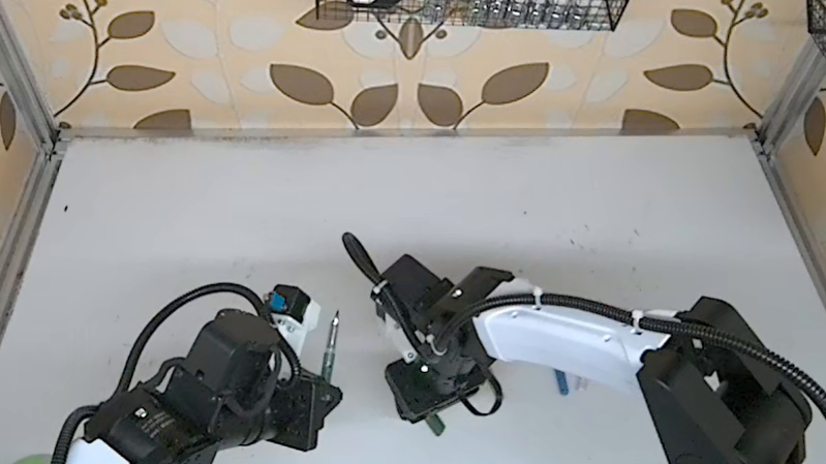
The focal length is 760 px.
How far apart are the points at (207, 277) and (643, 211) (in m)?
0.64
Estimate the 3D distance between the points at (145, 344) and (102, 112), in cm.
63.6
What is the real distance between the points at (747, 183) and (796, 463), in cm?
72.5
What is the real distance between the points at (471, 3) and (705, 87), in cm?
51.0
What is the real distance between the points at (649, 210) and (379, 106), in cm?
44.2
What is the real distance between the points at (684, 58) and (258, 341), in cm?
84.2
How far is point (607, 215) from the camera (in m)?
1.12
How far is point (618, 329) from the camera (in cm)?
57.0
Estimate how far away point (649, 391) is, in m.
0.51
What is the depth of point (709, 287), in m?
1.06
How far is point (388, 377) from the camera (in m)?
0.85
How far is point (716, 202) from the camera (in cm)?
113.7
